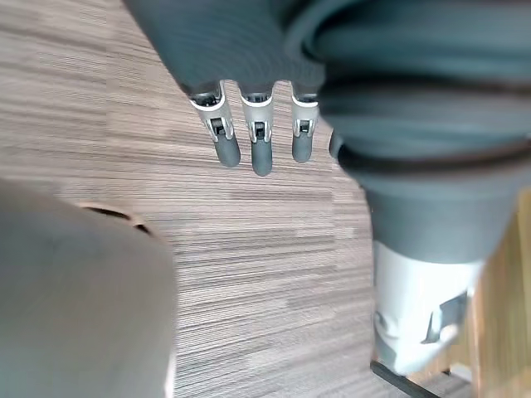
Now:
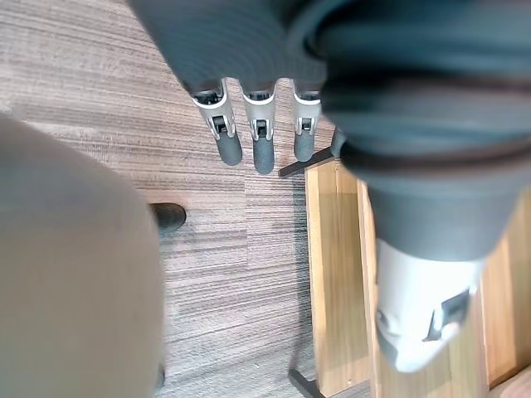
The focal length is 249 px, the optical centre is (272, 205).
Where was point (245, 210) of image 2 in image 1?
[332, 218]
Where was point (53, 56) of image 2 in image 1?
hidden
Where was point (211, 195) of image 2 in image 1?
[308, 205]
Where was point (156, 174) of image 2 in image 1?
[268, 188]
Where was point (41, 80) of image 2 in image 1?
[189, 111]
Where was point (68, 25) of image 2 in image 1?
hidden
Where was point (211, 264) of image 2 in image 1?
[309, 264]
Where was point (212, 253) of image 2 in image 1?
[310, 255]
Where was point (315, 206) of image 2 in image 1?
hidden
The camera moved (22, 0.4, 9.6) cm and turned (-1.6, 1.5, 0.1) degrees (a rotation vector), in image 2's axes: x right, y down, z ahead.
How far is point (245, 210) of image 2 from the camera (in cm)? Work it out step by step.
In image 1: (332, 218)
Lens distortion: small
Corrected for the turn = (332, 218) rotated by (1.6, -1.5, -0.1) degrees = (325, 211)
Parallax in x = 325 - 245 = 80 px
Pixels from centre = 325 - 272 = 53 px
Depth = (focal length * move right - pixels from centre * move ahead) / parallax = (249 * 22 - 53 * 9.6) / 80 = (5478 - 508.8) / 80 = 4969.2 / 80 = 62.1 cm
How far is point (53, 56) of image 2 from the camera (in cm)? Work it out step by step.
In image 1: hidden, so can't triangulate
Depth by eye ~ 45.9 cm
